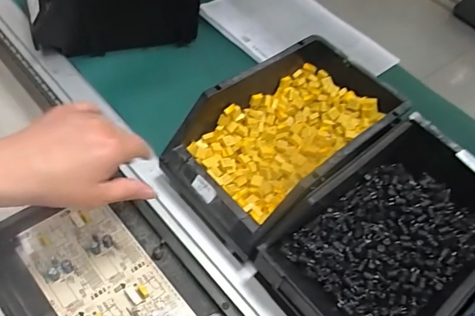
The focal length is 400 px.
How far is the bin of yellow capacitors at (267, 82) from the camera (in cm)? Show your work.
Edge pixels: (192, 207), (352, 61)
Actual size ≈ 24.6 cm
Size in the image = √((352 - 192)² + (207 - 61)²) = 217 px
Depth = focal length × actual size / size in the image = 400 × 24.6 / 217 = 45.3 cm
